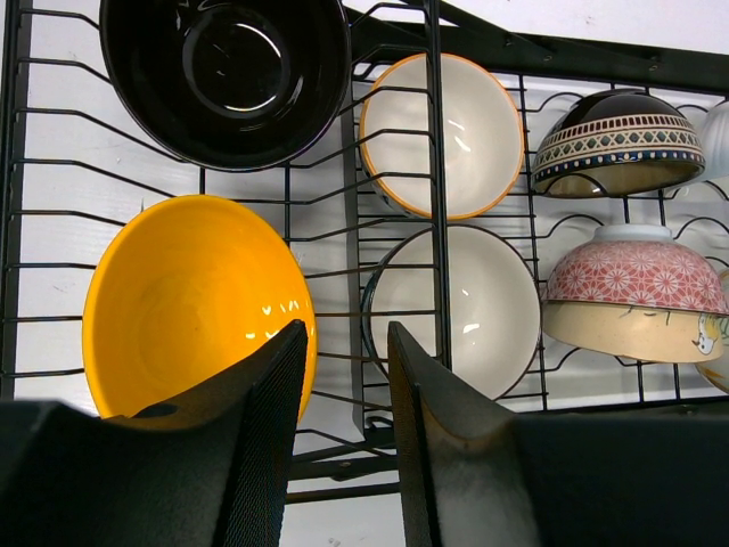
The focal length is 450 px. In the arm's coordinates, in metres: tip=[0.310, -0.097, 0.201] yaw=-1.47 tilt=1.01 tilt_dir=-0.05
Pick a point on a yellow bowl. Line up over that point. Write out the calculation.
Yellow bowl: pixel (198, 282)
Where the gripper would land: (299, 327)
Gap right in the image ~ -0.059 m
Gap up in the image ~ 0.022 m
Image right, in the arm's axes = (cos(yaw), sin(yaw)) = (cos(-1.47), sin(-1.47)) = (0.101, -0.995)
Image up, in the arm's axes = (-sin(yaw), cos(yaw)) = (0.995, 0.101)
Move = gap right * image right + gap up * image up = -0.059 * (0.101, -0.995) + 0.022 * (0.995, 0.101) = (0.016, 0.061) m
Target = tip + move = (0.310, -0.097) + (0.016, 0.061) = (0.326, -0.036) m
Distance to move = sqrt(0.016**2 + 0.061**2) = 0.063 m
Lined up to begin with (within 0.02 m)? 0.063 >= 0.02, so no
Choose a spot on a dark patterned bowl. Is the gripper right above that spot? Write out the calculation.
Dark patterned bowl: pixel (623, 143)
Where the gripper would land: (299, 327)
Gap right in the image ~ 0.191 m
Gap up in the image ~ 0.117 m
Image right, in the arm's axes = (cos(yaw), sin(yaw)) = (cos(-1.47), sin(-1.47)) = (0.101, -0.995)
Image up, in the arm's axes = (-sin(yaw), cos(yaw)) = (0.995, 0.101)
Move = gap right * image right + gap up * image up = 0.191 * (0.101, -0.995) + 0.117 * (0.995, 0.101) = (0.136, -0.178) m
Target = tip + move = (0.310, -0.097) + (0.136, -0.178) = (0.446, -0.275) m
Distance to move = sqrt(0.136**2 + (-0.178)**2) = 0.224 m
Lined up (within 0.02 m)? 0.224 >= 0.02, so no
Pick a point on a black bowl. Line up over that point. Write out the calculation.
Black bowl: pixel (234, 84)
Where the gripper would land: (299, 327)
Gap right in the image ~ -0.049 m
Gap up in the image ~ 0.137 m
Image right, in the arm's axes = (cos(yaw), sin(yaw)) = (cos(-1.47), sin(-1.47)) = (0.101, -0.995)
Image up, in the arm's axes = (-sin(yaw), cos(yaw)) = (0.995, 0.101)
Move = gap right * image right + gap up * image up = -0.049 * (0.101, -0.995) + 0.137 * (0.995, 0.101) = (0.131, 0.063) m
Target = tip + move = (0.310, -0.097) + (0.131, 0.063) = (0.441, -0.034) m
Distance to move = sqrt(0.131**2 + 0.063**2) = 0.145 m
Lined up to begin with (within 0.02 m)? 0.145 >= 0.02, so no
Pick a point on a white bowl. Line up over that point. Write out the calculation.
White bowl: pixel (482, 122)
Where the gripper would land: (299, 327)
Gap right in the image ~ 0.118 m
Gap up in the image ~ 0.144 m
Image right, in the arm's axes = (cos(yaw), sin(yaw)) = (cos(-1.47), sin(-1.47)) = (0.101, -0.995)
Image up, in the arm's axes = (-sin(yaw), cos(yaw)) = (0.995, 0.101)
Move = gap right * image right + gap up * image up = 0.118 * (0.101, -0.995) + 0.144 * (0.995, 0.101) = (0.155, -0.103) m
Target = tip + move = (0.310, -0.097) + (0.155, -0.103) = (0.465, -0.200) m
Distance to move = sqrt(0.155**2 + (-0.103)**2) = 0.186 m
Lined up to begin with (within 0.02 m)? 0.186 >= 0.02, so no
